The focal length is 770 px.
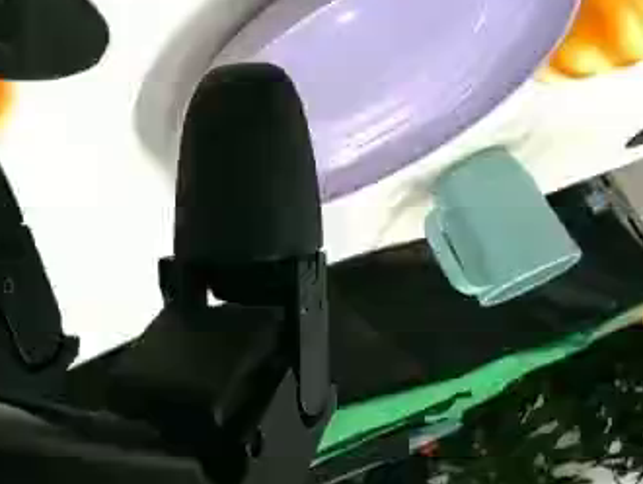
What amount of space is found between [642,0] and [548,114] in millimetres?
182

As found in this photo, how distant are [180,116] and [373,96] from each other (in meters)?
0.105

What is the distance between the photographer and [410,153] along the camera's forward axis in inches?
17.08

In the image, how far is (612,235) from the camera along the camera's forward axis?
1238 mm

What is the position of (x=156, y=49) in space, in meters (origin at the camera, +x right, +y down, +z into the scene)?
(-0.061, -0.071, 0.281)

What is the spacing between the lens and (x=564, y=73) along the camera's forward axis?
41.1 cm

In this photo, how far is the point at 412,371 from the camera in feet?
3.428

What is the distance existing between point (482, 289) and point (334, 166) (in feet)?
0.587

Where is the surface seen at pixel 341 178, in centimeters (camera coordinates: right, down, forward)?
(1.0, -3.5, 42.9)

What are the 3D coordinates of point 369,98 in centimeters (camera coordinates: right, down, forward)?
(2.2, -7.1, 38.9)

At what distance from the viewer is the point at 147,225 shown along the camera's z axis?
0.417m

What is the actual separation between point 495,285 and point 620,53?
19.6 centimetres

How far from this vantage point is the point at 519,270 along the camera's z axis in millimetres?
539

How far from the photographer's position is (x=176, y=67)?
0.297m

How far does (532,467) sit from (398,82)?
175.22 inches

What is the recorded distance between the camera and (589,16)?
388 millimetres

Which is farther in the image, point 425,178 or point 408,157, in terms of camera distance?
point 425,178

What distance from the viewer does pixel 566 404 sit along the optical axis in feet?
14.416

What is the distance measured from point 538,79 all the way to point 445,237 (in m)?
0.164
